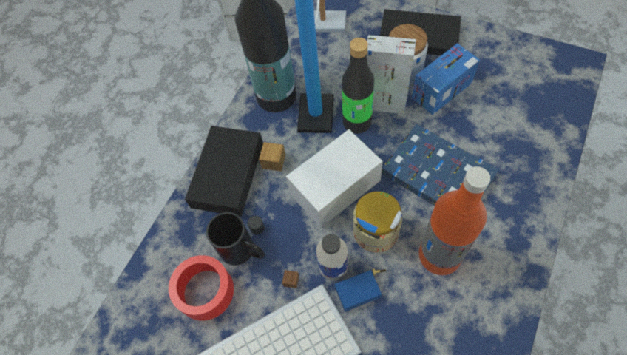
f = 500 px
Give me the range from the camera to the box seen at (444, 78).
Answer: 98.2 cm.
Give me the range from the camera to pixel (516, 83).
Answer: 105.9 cm.
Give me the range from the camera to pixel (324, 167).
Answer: 90.6 cm.
